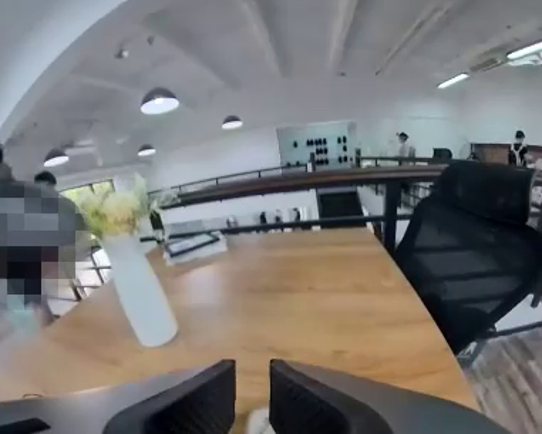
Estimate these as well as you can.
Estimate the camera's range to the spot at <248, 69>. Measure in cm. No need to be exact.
493 cm.

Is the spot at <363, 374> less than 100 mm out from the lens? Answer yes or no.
No.

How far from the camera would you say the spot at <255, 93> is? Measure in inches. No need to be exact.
234 in.

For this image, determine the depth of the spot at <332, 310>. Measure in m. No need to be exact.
0.42 m.

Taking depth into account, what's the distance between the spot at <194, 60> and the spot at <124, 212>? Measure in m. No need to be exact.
4.99 m.

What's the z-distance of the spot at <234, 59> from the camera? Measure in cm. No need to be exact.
432 cm.

